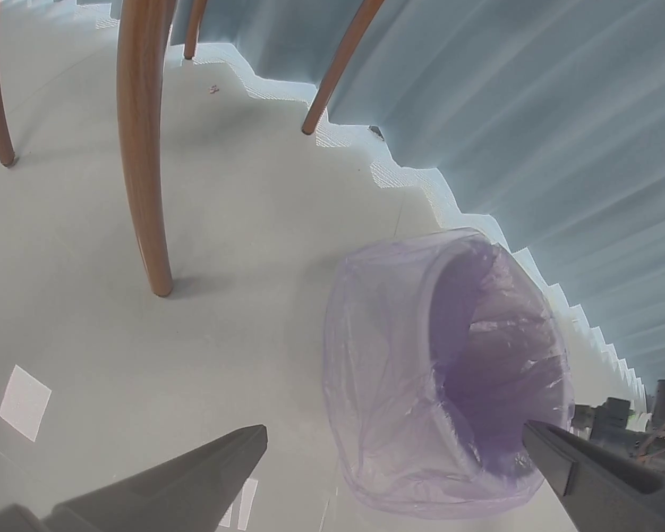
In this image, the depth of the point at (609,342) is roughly 0.817 metres.
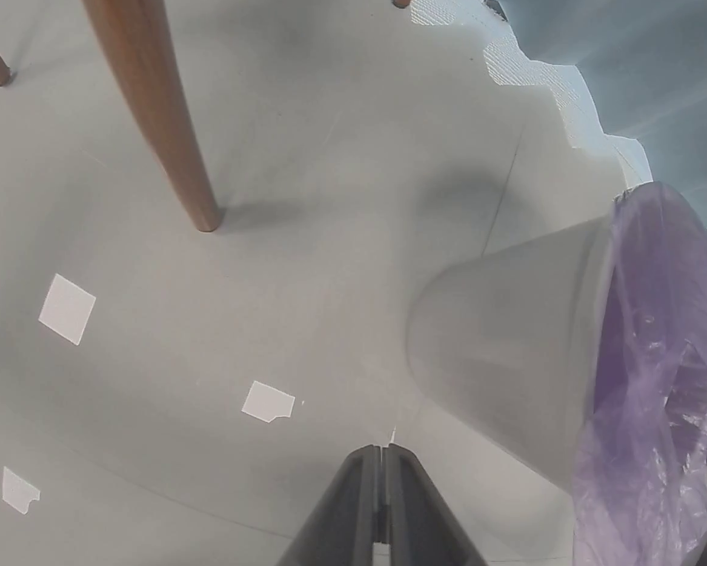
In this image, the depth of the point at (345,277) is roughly 0.342 metres.
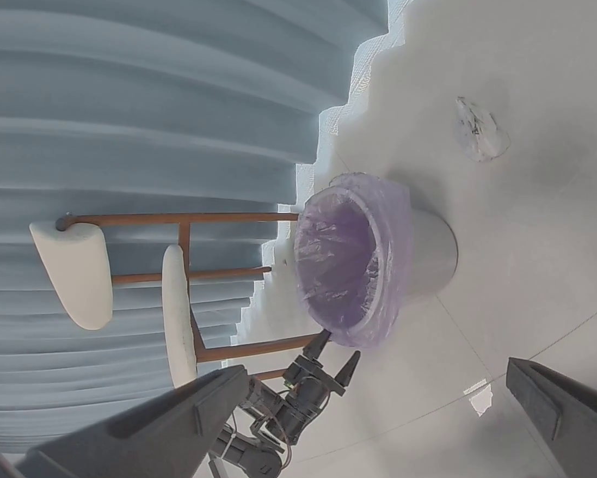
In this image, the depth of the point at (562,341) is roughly 0.309 metres.
